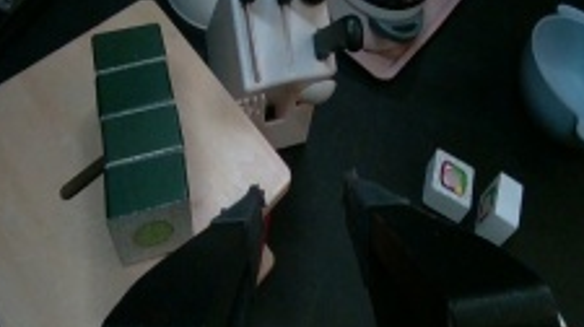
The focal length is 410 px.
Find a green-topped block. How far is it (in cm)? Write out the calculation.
Location: (146, 138)
Endpoints: (103, 146), (183, 140)
Size in the image = √((183 − 103)² + (146 − 140)²) = 80 px
Real size ≈ 4.5 cm
Distance = focal length × real size / size in the image = 410 × 4.5 / 80 = 23.1 cm
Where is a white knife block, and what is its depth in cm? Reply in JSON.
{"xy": [281, 40], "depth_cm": 31.1}
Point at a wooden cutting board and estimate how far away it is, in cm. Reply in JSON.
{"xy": [42, 190], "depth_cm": 25.4}
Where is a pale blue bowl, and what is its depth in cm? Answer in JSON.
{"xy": [582, 71], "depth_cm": 50.0}
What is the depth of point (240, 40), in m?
0.307
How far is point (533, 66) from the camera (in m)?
0.445
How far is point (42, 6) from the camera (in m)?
0.444
